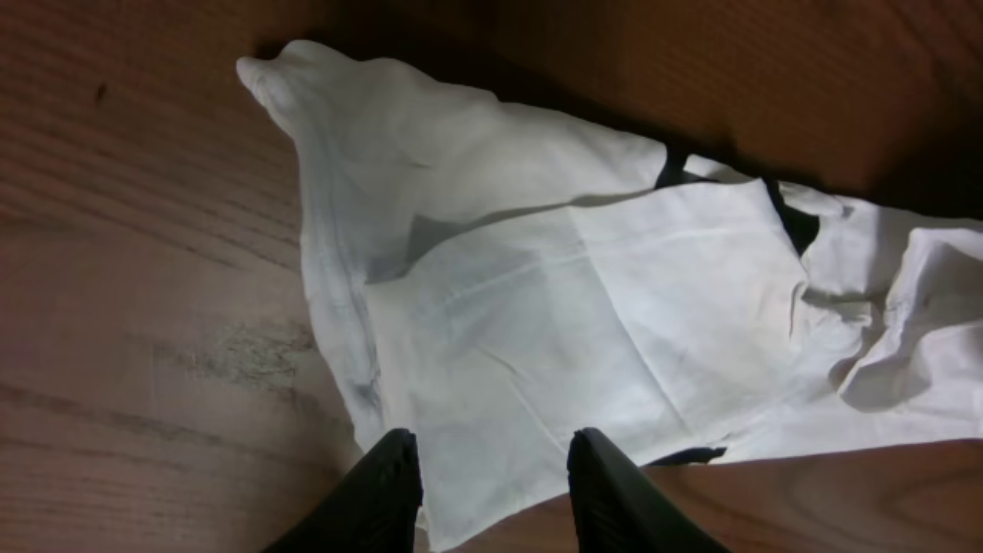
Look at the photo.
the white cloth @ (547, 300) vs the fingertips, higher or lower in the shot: higher
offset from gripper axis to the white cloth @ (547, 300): right by 2.1 cm / down by 2.2 cm
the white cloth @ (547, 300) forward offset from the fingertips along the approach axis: 10.0 cm
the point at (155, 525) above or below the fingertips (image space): below
